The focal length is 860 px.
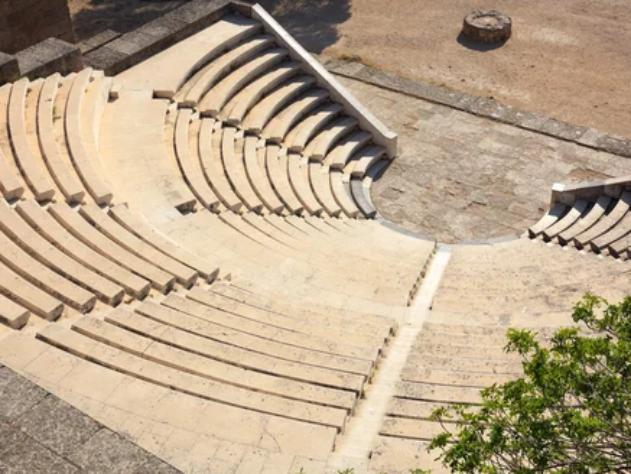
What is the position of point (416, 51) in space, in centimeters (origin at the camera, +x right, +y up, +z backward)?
(258, 473, -2178)

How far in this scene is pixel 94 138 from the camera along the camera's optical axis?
15143mm

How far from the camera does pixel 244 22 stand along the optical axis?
763 inches

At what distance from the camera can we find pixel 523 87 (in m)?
20.1

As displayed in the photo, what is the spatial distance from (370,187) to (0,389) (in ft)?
35.7

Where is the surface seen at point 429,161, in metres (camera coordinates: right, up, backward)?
(2.39, 1.59, -17.92)

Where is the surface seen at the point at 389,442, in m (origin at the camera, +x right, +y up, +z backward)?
(0.76, -2.13, -8.89)

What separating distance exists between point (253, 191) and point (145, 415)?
7.51 metres

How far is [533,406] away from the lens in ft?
21.0

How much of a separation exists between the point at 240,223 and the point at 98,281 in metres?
3.90

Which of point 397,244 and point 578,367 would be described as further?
point 397,244

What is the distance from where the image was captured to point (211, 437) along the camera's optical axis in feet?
27.6

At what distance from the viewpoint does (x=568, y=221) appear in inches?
615

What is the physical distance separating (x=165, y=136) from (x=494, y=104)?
780 centimetres

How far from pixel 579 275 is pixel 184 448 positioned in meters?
7.80

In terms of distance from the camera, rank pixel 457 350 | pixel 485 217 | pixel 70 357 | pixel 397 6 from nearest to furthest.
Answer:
pixel 70 357, pixel 457 350, pixel 485 217, pixel 397 6

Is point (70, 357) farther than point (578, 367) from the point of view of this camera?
Yes

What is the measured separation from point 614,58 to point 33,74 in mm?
13566

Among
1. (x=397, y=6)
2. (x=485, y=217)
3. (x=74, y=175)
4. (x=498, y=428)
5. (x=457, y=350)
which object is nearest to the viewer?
(x=498, y=428)

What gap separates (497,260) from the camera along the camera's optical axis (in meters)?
14.8

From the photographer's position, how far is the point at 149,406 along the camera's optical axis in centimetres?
875

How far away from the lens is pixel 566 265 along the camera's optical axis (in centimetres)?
1420

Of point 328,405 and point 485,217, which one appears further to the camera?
point 485,217
